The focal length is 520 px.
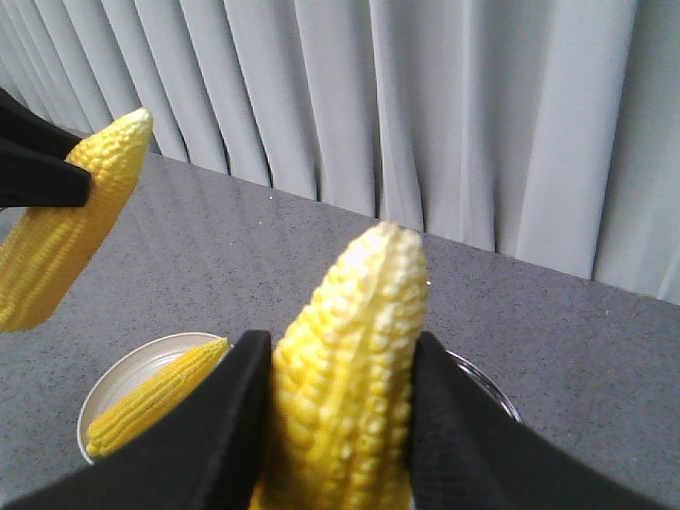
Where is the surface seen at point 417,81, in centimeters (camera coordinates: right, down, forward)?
(10.1, -20.3, 67.8)

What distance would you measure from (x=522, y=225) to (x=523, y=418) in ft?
0.869

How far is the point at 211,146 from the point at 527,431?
38.20 inches

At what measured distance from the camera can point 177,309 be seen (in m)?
0.729

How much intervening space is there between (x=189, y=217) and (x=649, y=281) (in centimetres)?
70.8

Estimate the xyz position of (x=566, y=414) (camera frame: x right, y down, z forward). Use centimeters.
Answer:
(22.7, 17.6, 52.7)

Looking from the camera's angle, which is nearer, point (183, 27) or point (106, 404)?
point (106, 404)

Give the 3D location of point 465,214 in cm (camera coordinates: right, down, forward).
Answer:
(18.3, -3.5, 75.6)

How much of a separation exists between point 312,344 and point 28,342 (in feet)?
2.421

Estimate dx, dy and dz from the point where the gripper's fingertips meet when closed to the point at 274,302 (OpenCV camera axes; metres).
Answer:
(-0.088, 0.057, 0.598)

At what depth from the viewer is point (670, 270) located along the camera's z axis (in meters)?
0.611

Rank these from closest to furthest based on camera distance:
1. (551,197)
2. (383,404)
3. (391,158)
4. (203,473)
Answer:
(203,473), (383,404), (551,197), (391,158)

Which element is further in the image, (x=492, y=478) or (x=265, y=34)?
(x=265, y=34)

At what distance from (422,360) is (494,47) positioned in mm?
570

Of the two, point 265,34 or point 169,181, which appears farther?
point 169,181

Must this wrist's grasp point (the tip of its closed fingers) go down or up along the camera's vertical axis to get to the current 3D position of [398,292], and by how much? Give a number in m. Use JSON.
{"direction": "up", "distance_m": 0.019}

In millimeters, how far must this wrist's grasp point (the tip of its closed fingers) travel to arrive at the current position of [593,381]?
523

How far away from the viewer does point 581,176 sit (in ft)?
2.015

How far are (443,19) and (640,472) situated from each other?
508 mm

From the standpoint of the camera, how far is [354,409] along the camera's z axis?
102 mm

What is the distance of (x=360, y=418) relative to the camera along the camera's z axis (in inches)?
4.00

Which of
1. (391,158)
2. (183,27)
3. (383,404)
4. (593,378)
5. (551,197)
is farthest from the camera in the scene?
(183,27)

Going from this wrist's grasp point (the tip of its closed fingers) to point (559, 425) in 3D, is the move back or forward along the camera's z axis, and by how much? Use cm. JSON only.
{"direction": "forward", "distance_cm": 39.8}

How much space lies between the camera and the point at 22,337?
0.719 meters

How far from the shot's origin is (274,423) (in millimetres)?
106

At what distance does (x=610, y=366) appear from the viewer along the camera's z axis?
56.8 cm

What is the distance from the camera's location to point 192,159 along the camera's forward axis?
105.3cm
